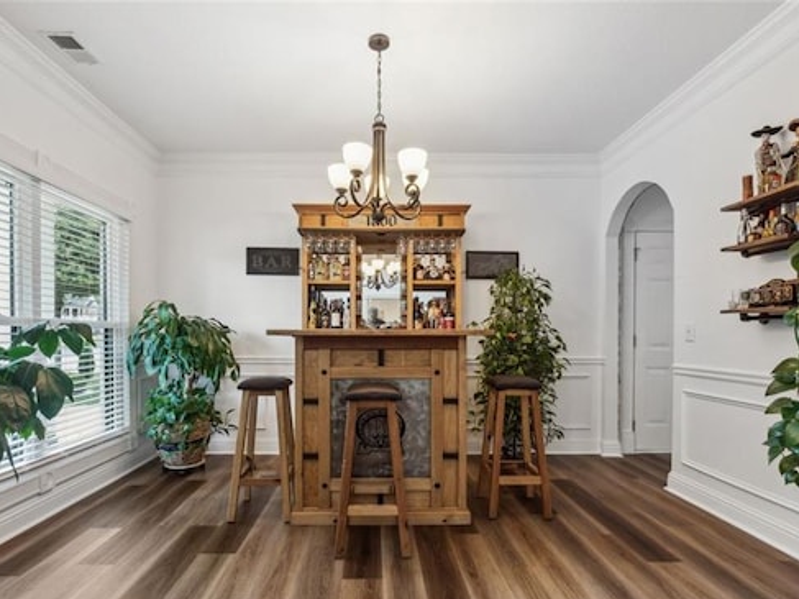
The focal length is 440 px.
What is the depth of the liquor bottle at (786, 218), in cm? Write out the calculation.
Opposite edges: (785, 205), (786, 235)
Actual span ≈ 14.8 cm
Span in the image = √((786 - 785)² + (235 - 205)²) = 30 px
Distance = focal length × actual span / span in the image = 440 × 14.8 / 30 = 217.1 cm
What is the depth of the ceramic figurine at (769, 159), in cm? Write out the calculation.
Opposite edges: (767, 125), (767, 191)
Actual span ≈ 34.1 cm
Span in the image = 191 - 125 = 66 px
Distance = focal length × actual span / span in the image = 440 × 34.1 / 66 = 227.3 cm
